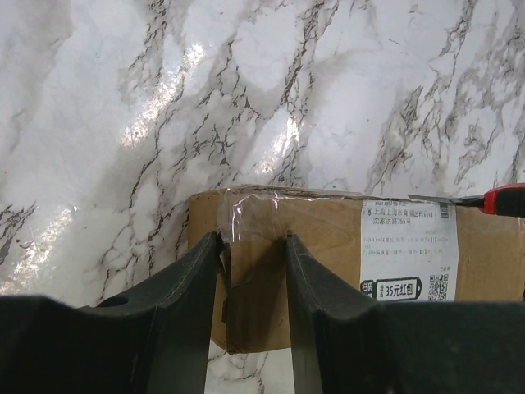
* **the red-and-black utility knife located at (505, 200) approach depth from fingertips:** 2.5 centimeters.
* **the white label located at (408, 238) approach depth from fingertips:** 1.8 centimeters.
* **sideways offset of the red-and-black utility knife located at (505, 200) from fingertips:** Right 13.2 centimeters.
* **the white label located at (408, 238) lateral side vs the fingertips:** Right.
